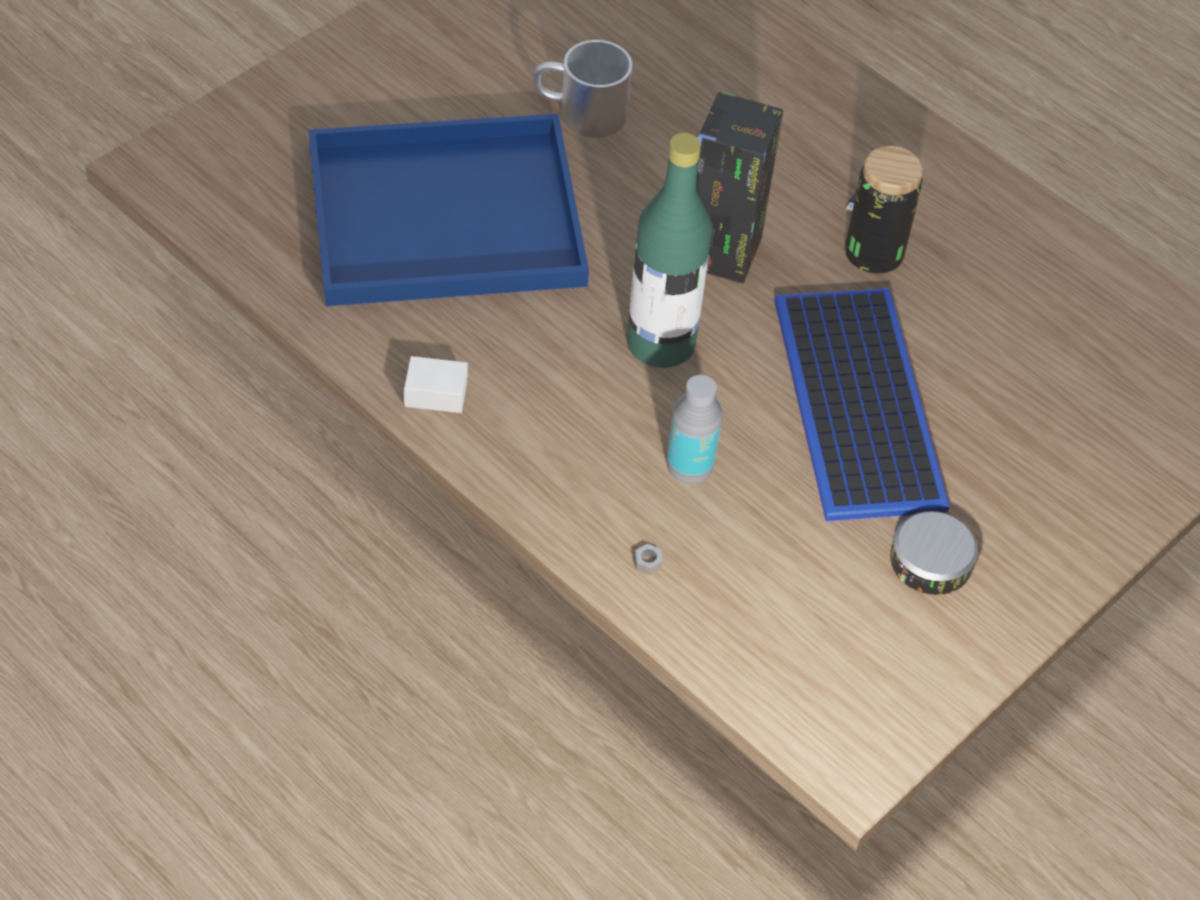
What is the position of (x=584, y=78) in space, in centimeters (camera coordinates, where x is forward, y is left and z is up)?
(261.6, 1.8, 44.1)

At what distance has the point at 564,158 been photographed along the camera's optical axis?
2.530 metres

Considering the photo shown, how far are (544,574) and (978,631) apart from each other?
43.9 cm

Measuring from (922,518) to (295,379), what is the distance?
1.213 meters

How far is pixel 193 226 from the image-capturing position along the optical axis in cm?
247.1

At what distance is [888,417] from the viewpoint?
92.09 inches

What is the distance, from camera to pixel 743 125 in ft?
7.641

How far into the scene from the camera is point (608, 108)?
2.558 m

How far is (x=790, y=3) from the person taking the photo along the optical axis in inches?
146.29

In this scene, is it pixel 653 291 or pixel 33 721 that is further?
pixel 33 721

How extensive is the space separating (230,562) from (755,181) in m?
1.013

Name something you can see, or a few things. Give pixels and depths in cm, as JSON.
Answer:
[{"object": "box", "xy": [736, 179], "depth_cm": 234.4}]

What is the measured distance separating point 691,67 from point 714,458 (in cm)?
61.4

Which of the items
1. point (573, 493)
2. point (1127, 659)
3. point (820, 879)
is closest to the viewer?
point (573, 493)

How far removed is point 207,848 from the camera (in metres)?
2.710

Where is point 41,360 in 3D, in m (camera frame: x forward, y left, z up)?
(3.159, 0.800, 0.128)

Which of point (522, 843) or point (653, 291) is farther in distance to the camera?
point (522, 843)

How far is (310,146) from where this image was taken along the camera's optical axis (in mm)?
2518
